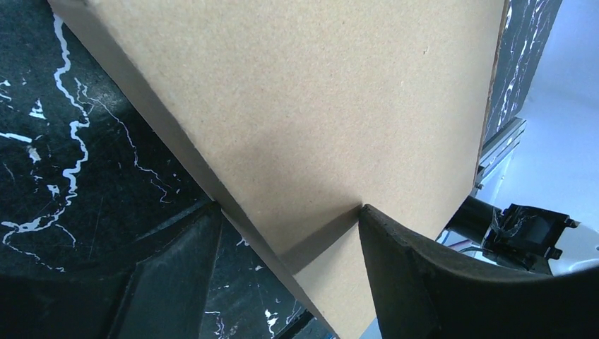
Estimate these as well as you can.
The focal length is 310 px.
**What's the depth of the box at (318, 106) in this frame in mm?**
110 millimeters

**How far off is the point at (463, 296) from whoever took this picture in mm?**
58 millimeters

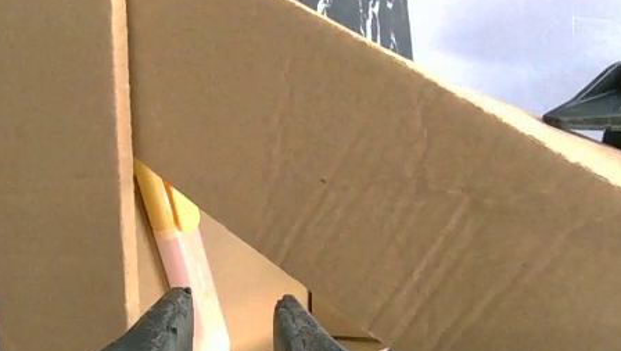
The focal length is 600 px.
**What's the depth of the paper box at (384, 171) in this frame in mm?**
141 millimeters

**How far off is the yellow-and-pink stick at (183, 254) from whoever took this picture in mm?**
264 millimeters

